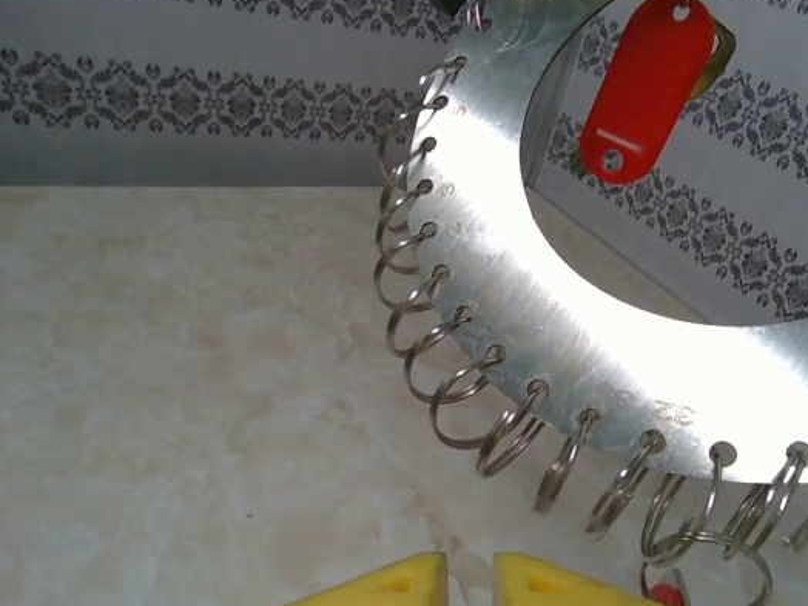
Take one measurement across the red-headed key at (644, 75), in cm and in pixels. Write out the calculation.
True size ≈ 2.1 cm
Endpoints: (614, 53), (685, 105)
Size in the image = √((685 − 614)² + (105 − 53)²) = 88 px
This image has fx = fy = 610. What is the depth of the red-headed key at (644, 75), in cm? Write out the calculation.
Depth = focal length × true size / size in the image = 610 × 2.1 / 88 = 14.6 cm
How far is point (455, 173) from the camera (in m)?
0.131
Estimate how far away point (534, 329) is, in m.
0.117
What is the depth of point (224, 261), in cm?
54.7
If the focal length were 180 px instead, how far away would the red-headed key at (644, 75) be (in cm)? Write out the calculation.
Depth = focal length × true size / size in the image = 180 × 2.1 / 88 = 4.3 cm
